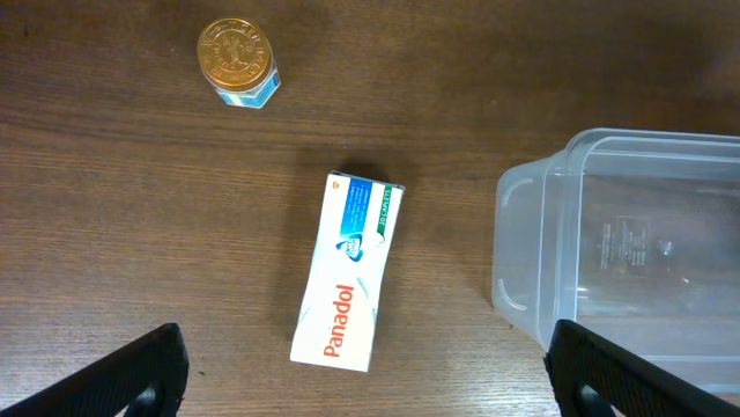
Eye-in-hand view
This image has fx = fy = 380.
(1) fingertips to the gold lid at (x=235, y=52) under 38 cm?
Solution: yes
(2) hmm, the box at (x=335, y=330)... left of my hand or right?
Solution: left
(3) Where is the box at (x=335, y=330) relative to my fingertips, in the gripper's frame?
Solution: left: 2.2 cm / down: 9.9 cm / forward: 10.7 cm
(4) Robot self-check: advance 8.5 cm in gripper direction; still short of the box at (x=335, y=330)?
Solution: yes
